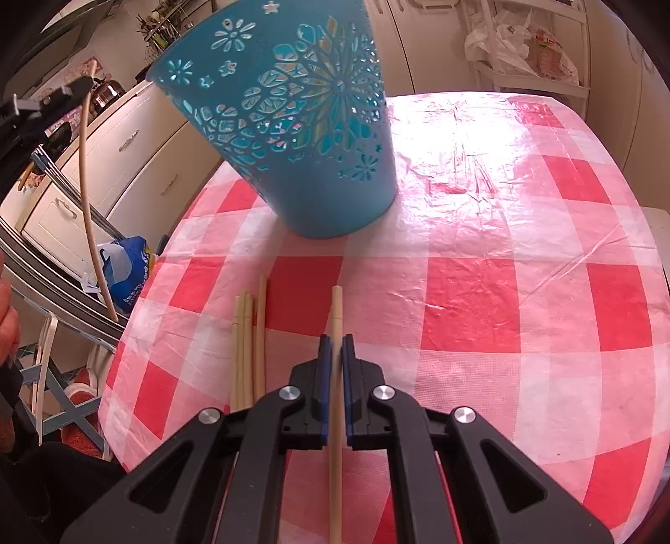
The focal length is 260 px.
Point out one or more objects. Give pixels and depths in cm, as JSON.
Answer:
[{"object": "teal basket", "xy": [302, 142], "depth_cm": 11.4}, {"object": "blue bag", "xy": [126, 268], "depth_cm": 52.8}]

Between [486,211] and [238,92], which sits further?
[486,211]

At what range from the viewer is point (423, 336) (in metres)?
0.128

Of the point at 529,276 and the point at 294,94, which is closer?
the point at 294,94

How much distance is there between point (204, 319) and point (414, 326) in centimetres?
15.9

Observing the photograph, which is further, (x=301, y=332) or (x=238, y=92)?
(x=301, y=332)

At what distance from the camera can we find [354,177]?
5.64 inches

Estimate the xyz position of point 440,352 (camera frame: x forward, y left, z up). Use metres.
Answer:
(0.121, -0.053, -0.037)

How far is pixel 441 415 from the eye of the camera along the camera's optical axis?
0.071 metres

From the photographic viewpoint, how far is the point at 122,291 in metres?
0.513

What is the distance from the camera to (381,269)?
0.158 metres

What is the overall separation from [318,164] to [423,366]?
11.9cm

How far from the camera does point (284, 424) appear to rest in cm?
6.7

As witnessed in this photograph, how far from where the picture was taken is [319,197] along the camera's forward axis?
14.9 cm

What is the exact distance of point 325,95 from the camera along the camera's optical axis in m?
0.097

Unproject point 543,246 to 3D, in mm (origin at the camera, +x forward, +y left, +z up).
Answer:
(122, -130, 21)

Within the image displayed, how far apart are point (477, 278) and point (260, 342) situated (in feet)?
0.452

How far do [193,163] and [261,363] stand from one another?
142.0cm
